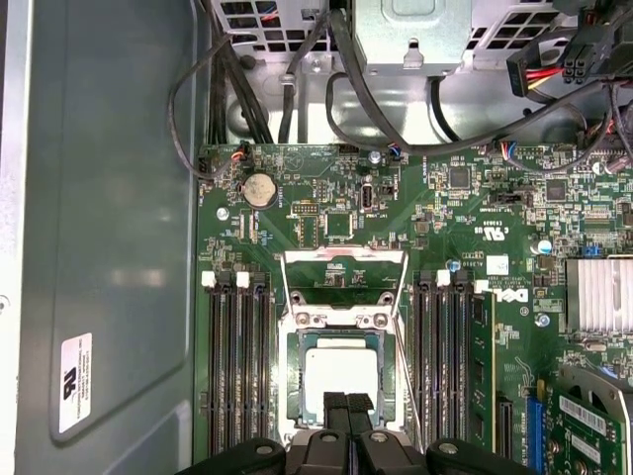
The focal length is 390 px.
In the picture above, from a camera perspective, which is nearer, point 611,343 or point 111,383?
point 111,383

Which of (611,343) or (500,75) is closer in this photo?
(611,343)

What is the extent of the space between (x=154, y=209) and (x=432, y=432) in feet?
0.664

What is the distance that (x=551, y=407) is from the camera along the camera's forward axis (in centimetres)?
21.1

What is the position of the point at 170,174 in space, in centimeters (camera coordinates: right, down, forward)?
(-8.0, -3.7, 21.3)

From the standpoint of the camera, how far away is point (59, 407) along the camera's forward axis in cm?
12.6

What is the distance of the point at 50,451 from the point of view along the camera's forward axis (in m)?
0.123

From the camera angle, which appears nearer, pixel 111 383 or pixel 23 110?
pixel 23 110

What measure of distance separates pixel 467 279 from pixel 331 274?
3.10 inches

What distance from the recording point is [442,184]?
9.46 inches

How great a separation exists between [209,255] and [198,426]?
0.345 ft

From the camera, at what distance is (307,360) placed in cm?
23.1

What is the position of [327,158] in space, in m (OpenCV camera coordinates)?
(0.007, -0.052, 0.244)

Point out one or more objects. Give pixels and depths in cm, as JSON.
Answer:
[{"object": "cpu cover", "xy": [322, 254], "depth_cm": 24.0}, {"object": "green board", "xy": [326, 198], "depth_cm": 24.3}]

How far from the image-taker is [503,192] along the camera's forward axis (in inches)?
9.31

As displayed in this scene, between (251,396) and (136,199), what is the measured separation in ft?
0.446

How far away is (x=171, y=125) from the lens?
0.682 feet

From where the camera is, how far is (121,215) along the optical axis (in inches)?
6.44
